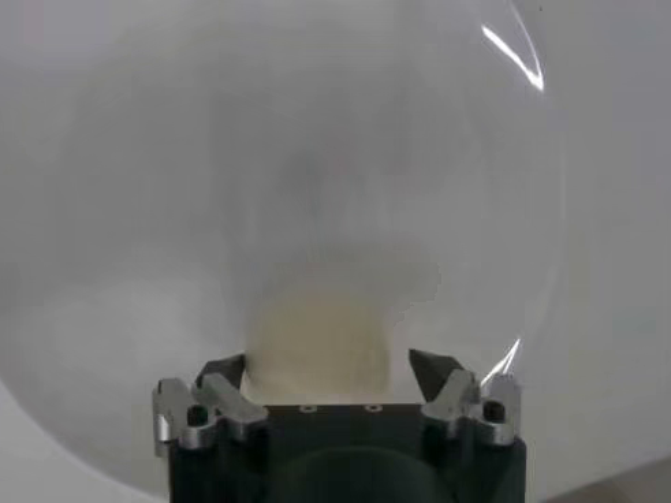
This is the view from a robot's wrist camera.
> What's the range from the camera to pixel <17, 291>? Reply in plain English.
That's 19.6 centimeters.
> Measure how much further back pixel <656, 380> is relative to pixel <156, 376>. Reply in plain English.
Around 12.5 centimeters, I think.
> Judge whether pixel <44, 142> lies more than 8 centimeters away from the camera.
Yes.
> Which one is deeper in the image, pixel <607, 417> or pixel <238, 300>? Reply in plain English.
That's pixel <607, 417>.
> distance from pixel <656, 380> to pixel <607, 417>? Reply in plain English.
It comes to 5.1 centimeters.
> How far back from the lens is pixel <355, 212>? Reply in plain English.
I'd say 24.8 centimeters.
